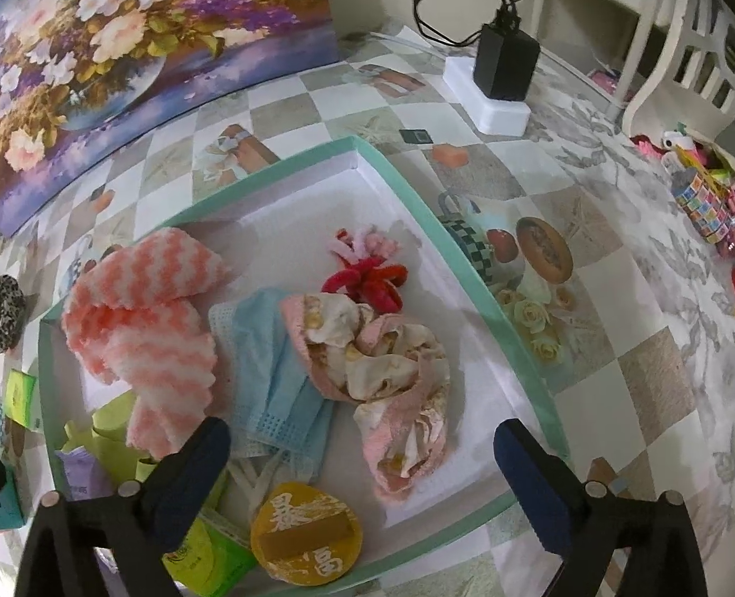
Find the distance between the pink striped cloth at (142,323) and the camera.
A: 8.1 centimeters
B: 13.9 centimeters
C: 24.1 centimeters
B
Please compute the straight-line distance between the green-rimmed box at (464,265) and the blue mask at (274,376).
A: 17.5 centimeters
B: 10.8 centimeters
B
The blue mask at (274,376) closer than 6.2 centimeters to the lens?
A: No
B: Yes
A
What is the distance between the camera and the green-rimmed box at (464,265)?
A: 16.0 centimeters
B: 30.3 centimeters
A
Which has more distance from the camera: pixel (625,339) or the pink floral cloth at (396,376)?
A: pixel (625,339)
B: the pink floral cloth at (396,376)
A
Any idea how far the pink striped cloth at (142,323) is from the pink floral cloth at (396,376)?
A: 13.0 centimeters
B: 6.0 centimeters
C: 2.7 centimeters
A
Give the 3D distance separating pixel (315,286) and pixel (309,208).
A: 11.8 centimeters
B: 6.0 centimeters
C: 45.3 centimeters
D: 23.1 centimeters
B
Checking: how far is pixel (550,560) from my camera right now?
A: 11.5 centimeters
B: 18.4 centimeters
A
